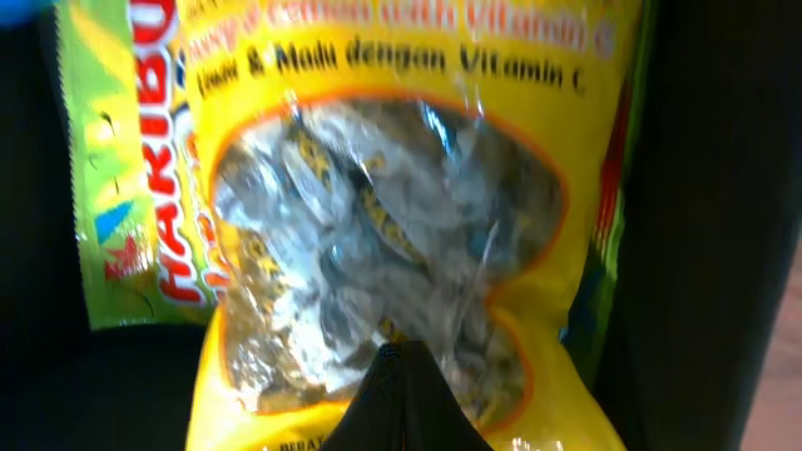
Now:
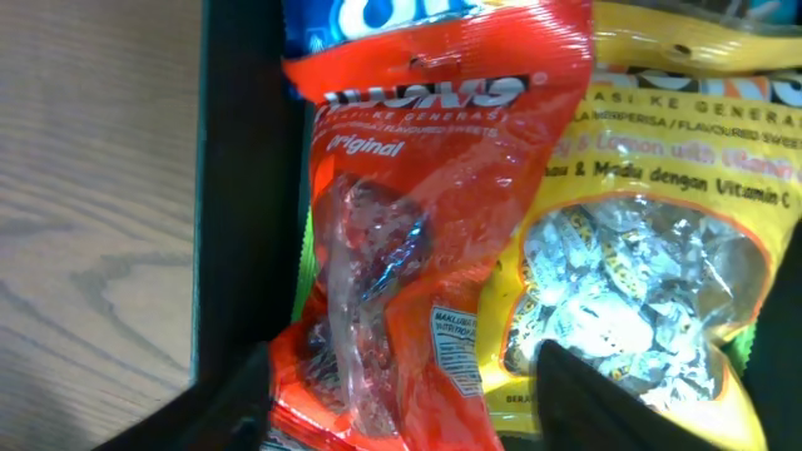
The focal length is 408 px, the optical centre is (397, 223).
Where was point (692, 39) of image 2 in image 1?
out of view
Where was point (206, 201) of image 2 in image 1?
out of view
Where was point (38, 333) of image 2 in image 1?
out of view
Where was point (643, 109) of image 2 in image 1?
out of view
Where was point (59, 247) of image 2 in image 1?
out of view
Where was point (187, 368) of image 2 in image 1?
hidden
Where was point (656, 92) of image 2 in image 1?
out of view
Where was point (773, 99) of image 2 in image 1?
out of view
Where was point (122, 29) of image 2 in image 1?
out of view
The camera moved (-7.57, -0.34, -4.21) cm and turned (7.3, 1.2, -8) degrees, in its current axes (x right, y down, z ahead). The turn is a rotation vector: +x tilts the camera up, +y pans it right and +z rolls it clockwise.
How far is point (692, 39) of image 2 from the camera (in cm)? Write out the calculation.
Match in image 1: out of view, so can't triangulate
Depth by eye ≈ 11.8 cm
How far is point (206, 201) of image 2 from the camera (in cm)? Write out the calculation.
Match in image 1: out of view, so can't triangulate
Depth by eye ≈ 13.2 cm
